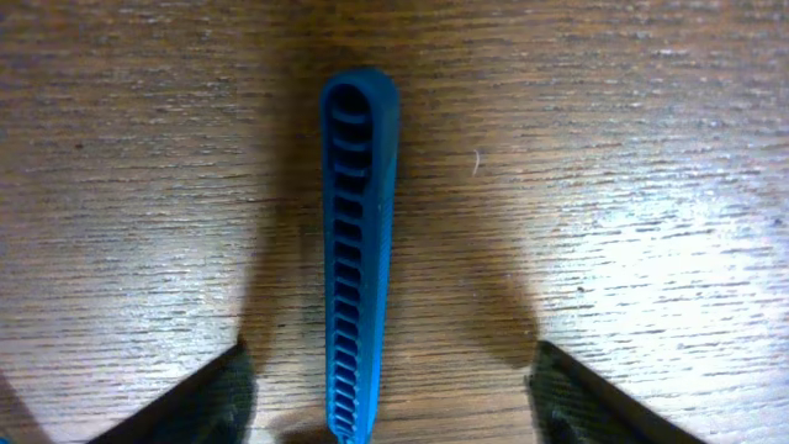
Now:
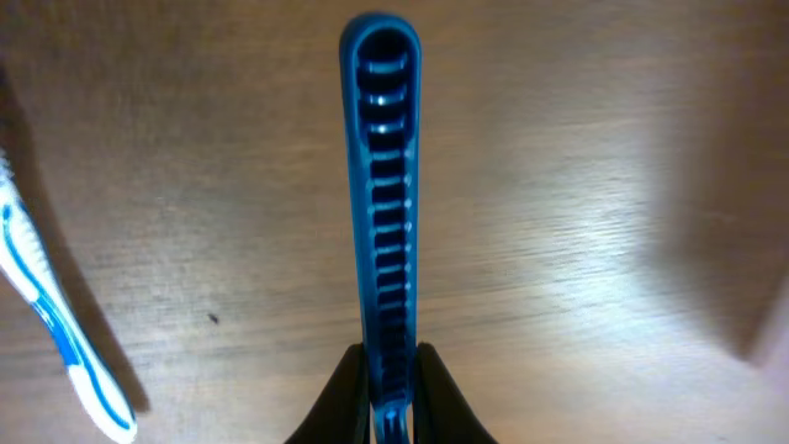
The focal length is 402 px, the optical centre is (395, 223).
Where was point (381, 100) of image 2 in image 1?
moved
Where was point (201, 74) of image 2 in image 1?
[147, 38]
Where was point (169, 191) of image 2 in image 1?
[107, 232]
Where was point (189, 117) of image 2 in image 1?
[130, 114]
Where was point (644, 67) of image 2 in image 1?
out of view
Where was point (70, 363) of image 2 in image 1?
out of view
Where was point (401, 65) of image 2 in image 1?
on the gripper
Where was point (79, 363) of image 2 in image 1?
out of view
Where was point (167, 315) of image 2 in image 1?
[117, 402]
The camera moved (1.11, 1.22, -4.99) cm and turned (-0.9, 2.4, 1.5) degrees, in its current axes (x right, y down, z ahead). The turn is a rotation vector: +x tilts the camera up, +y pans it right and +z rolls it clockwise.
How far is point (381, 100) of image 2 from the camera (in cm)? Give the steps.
In image 1: it moved, so can't triangulate
Depth ≈ 5.8 cm
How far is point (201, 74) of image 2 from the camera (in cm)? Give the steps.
In image 1: (147, 38)
Lens distortion: small
Corrected for the turn = (147, 38) rotated by (0.9, -2.4, -1.5) degrees = (116, 32)
Shift in x = 116 - 201 = -85 px
Pixels from centre = 116 - 395 = -279 px
Depth = (focal length × move right - pixels from centre × move ahead) / shift = (402 × 1.11 - (-279) × (-4.99)) / (-85) = (446.22 - 1392.21) / (-85) = -945.99 / (-85) = 11.1 cm
